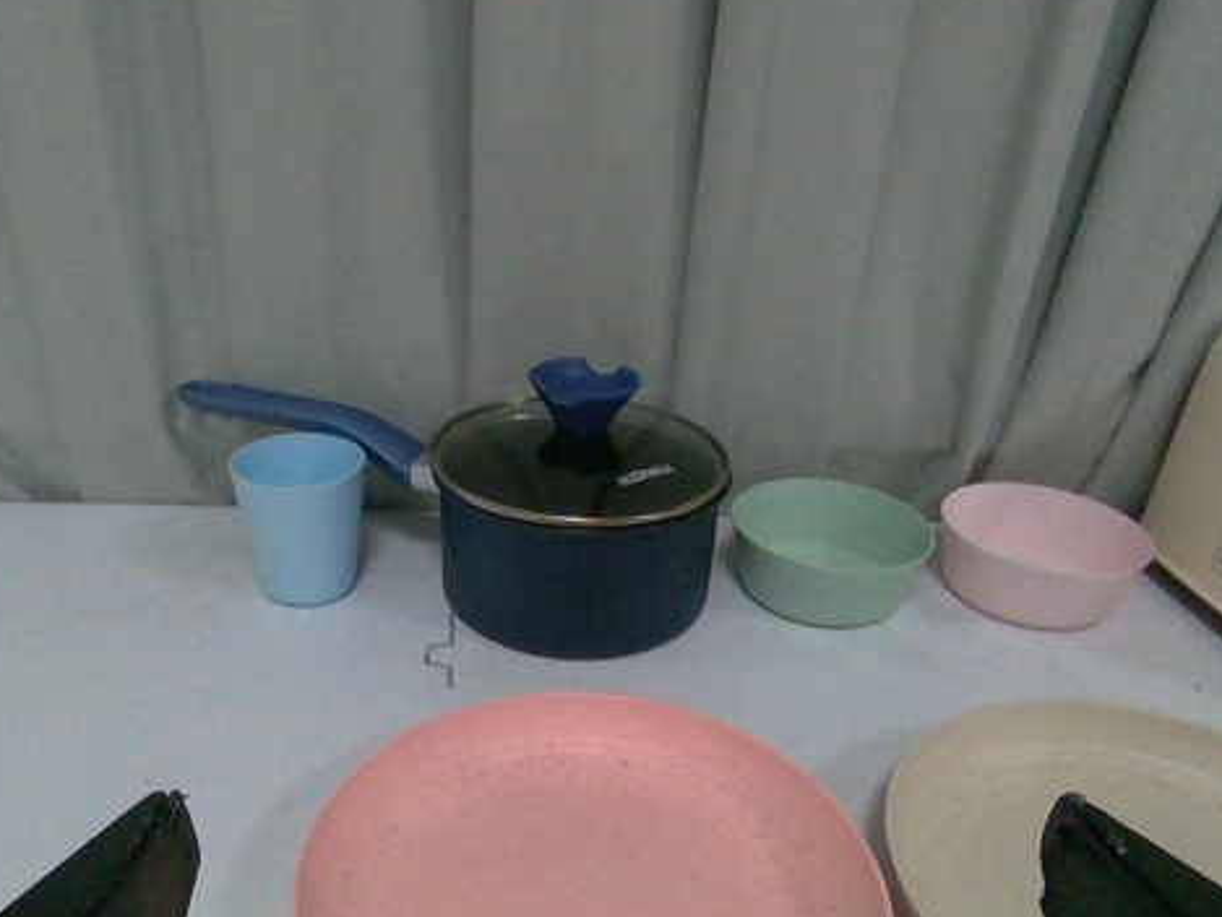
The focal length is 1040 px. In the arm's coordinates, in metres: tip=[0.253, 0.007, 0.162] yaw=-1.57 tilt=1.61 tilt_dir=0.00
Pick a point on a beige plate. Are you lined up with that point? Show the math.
Beige plate: pixel (999, 842)
Spot straight below the gripper: below the image
Gap right in the image ≈ 0.217 m
Gap up in the image ≈ 0.264 m
Image right, in the arm's axes = (cos(yaw), sin(yaw)) = (cos(-1.57), sin(-1.57)) = (0.001, -1.000)
Image up, in the arm's axes = (-sin(yaw), cos(yaw)) = (1.000, 0.001)
Move = gap right · image right + gap up · image up = 0.217 · (0.001, -1.000) + 0.264 · (1.000, 0.001) = (0.264, -0.217) m
Goal = tip + move = (0.253, 0.007) + (0.264, -0.217) = (0.517, -0.210) m
Distance to move = √(0.264² + (-0.217)²) = 0.342 m
Lined up (within 0.02 m)? 0.342 ≥ 0.02, so no
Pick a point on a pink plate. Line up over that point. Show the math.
Pink plate: pixel (595, 915)
Spot straight below the gripper: below the image
Gap right in the image ≈ 0.039 m
Gap up in the image ≈ 0.229 m
Image right, in the arm's axes = (cos(yaw), sin(yaw)) = (cos(-1.57), sin(-1.57)) = (0.001, -1.000)
Image up, in the arm's axes = (-sin(yaw), cos(yaw)) = (1.000, 0.001)
Move = gap right · image right + gap up · image up = 0.039 · (0.001, -1.000) + 0.229 · (1.000, 0.001) = (0.229, -0.039) m
Goal = tip + move = (0.253, 0.007) + (0.229, -0.039) = (0.482, -0.032) m
Distance to move = √(0.229² + (-0.039)²) = 0.232 m
Lined up before moving (within 0.02 m)? 0.232 ≥ 0.02, so no
